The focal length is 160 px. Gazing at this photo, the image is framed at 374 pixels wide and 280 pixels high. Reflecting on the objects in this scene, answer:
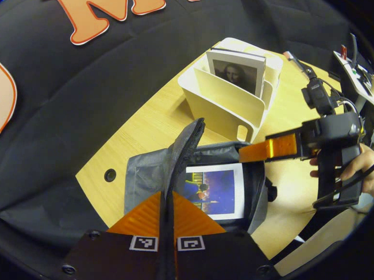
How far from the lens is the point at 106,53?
33.7cm

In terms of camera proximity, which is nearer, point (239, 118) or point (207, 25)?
point (239, 118)

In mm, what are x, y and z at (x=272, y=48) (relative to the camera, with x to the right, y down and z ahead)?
(610, -666, 738)

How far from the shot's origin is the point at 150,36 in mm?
416

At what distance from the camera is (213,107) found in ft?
1.25

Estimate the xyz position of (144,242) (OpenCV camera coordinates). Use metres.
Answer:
(-0.020, 0.063, 0.064)

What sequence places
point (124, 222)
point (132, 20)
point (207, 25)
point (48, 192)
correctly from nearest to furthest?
point (124, 222) → point (132, 20) → point (48, 192) → point (207, 25)

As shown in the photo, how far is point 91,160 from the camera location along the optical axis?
0.55 meters

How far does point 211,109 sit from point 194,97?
0.06m

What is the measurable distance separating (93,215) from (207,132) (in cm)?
61.1

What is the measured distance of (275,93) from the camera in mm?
515

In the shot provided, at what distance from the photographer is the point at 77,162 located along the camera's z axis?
498 mm

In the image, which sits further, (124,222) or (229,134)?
(229,134)

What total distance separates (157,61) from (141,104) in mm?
223

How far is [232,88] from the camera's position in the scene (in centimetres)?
39.3

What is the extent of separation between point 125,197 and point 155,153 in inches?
7.51

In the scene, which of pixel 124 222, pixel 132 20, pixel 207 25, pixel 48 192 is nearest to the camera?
pixel 124 222

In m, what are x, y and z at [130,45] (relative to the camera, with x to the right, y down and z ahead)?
(-0.170, -0.348, 0.384)

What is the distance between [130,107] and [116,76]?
17.1cm

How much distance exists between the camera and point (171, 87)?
2.160 feet

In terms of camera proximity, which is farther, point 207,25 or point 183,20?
point 207,25

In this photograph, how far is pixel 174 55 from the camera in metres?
0.58

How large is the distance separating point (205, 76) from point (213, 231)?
1.430 feet
